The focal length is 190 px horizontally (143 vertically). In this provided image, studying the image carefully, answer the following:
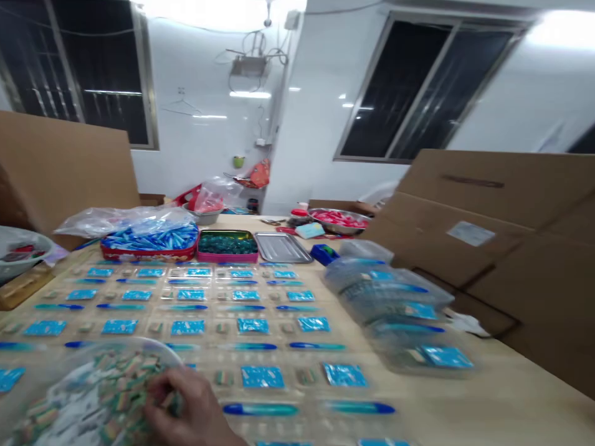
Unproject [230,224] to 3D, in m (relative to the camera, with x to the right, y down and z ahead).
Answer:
(-0.370, 0.011, 1.063)

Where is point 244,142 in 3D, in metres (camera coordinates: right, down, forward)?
(-0.511, -1.067, 1.886)

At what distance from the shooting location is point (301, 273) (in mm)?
769

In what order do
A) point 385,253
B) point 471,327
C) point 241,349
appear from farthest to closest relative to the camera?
point 385,253 → point 471,327 → point 241,349

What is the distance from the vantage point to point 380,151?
8.786 feet

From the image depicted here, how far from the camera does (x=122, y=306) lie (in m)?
0.38

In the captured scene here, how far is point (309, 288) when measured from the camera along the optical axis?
69.3cm

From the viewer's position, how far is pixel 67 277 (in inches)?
15.41

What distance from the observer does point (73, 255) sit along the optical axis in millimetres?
485

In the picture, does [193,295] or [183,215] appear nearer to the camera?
[193,295]

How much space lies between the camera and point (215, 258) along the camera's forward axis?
67.0cm

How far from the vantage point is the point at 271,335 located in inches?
18.58

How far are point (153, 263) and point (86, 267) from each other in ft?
0.73

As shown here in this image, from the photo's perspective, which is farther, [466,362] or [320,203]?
[320,203]

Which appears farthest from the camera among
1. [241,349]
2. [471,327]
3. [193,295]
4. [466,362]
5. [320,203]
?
[320,203]

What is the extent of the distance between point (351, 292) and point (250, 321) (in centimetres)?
31.3

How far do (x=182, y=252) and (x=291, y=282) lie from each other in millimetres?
409

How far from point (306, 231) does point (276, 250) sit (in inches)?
10.90

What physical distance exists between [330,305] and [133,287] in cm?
59.1

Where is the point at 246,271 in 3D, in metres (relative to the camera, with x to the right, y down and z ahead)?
(-0.174, 0.227, 0.667)

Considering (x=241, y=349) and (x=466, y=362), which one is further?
(x=466, y=362)

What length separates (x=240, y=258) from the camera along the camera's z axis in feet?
2.36

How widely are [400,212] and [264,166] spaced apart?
49.59 inches
